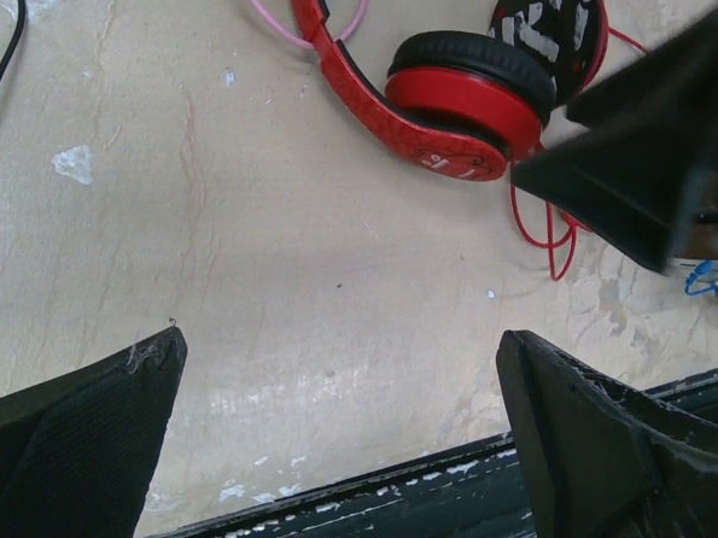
fingertip-to-red headphones located at [442, 106] lateral offset: Right by 3.8cm.
TCP approach offset of the red headphones located at [442, 106]: 14.1cm.
